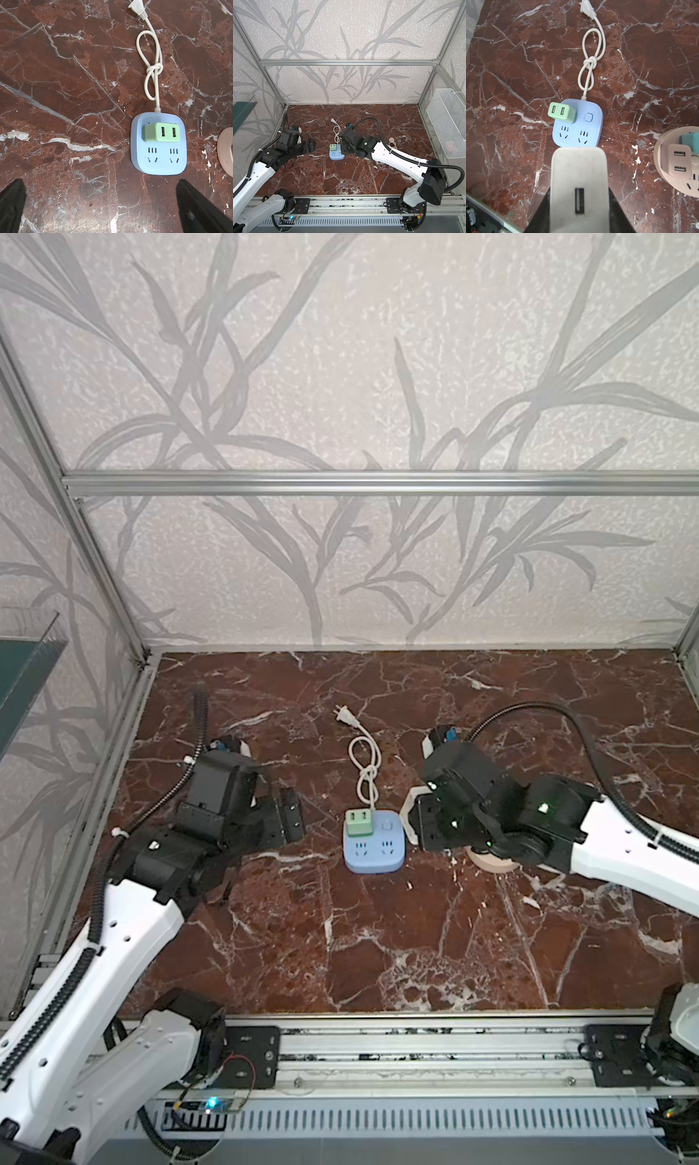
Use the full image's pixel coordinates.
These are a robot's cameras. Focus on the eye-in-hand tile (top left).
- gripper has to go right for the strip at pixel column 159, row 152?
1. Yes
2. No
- 1.
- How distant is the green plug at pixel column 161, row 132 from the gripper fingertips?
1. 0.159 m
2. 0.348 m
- 1.
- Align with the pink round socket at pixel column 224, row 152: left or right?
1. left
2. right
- 2.
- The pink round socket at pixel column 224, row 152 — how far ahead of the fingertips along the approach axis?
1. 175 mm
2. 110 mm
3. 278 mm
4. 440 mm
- 1.
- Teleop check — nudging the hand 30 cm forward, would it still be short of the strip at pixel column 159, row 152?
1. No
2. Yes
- 1.
